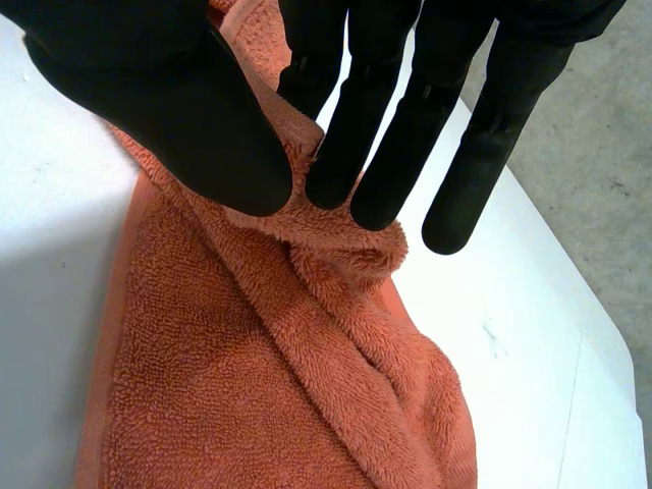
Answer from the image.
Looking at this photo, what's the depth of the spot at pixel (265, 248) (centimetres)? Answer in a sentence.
The camera is separated from the spot at pixel (265, 248) by 20 centimetres.
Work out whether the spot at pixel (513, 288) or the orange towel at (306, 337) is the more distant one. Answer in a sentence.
Given the spot at pixel (513, 288) and the orange towel at (306, 337), the farther one from the lens is the spot at pixel (513, 288).
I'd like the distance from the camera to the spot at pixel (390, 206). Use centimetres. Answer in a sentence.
The camera sees the spot at pixel (390, 206) at a depth of 13 centimetres.
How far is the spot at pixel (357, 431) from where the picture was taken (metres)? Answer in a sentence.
The spot at pixel (357, 431) is at a depth of 0.18 metres.
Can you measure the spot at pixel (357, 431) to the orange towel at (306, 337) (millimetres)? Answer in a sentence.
The direct distance between the spot at pixel (357, 431) and the orange towel at (306, 337) works out to 48 millimetres.
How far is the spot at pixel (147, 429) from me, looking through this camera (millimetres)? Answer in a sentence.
The range from the camera to the spot at pixel (147, 429) is 134 millimetres.
